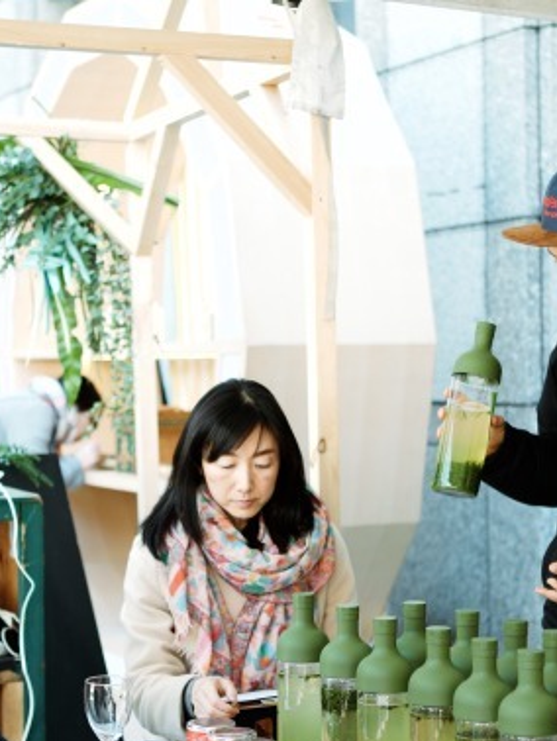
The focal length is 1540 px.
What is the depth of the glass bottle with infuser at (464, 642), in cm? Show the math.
Edges: (469, 608), (462, 677)
Real size ≈ 9.7 cm
Size in pixels = sqrt((469 - 462)^2 + (677 - 608)^2) = 69 px
Distance from the camera = focal length * real size / size in pixels = 1540 * 9.7 / 69 = 216.5 cm
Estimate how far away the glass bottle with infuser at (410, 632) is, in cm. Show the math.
Edges: (412, 599), (410, 672)
Real size ≈ 10.8 cm
Size in pixels = sqrt((412 - 410)^2 + (672 - 599)^2) = 73 px
Distance from the camera = focal length * real size / size in pixels = 1540 * 10.8 / 73 = 227.8 cm
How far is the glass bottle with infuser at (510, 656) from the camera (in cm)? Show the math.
Edges: (519, 618), (509, 688)
Real size ≈ 9.9 cm
Size in pixels = sqrt((519 - 509)^2 + (688 - 618)^2) = 71 px
Distance from the camera = focal length * real size / size in pixels = 1540 * 9.9 / 71 = 214.7 cm
